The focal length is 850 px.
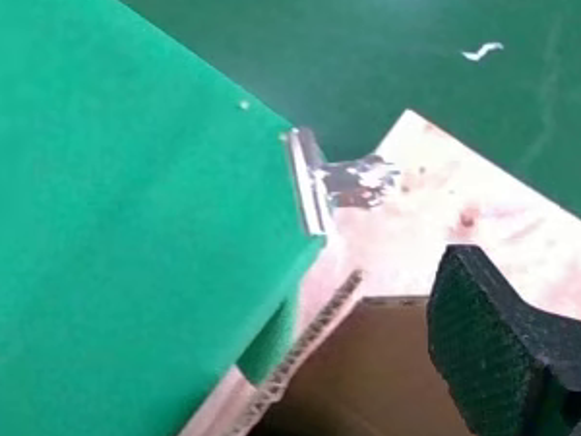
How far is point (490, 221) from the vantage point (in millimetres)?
585

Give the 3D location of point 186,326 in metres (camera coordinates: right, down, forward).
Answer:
(-0.065, 0.067, 0.521)

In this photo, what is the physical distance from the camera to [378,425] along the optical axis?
53.1 centimetres

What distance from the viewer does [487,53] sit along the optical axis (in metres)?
0.630

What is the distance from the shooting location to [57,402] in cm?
48.9

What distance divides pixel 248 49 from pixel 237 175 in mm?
99

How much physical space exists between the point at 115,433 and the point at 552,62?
39.4cm

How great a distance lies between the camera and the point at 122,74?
57.5 cm

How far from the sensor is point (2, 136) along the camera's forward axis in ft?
1.781

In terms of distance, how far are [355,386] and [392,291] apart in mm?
66

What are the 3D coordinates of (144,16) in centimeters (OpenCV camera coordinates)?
(-10.5, -14.5, 59.9)

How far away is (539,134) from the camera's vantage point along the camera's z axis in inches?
24.16

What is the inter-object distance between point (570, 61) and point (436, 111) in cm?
10.5

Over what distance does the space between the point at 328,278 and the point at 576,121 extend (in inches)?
8.13

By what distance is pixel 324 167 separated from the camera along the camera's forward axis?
1.905 ft

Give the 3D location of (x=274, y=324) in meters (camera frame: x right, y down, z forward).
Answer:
(-0.012, 0.067, 0.539)

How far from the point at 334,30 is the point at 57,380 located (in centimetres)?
31.3

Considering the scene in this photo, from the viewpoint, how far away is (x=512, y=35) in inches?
25.12
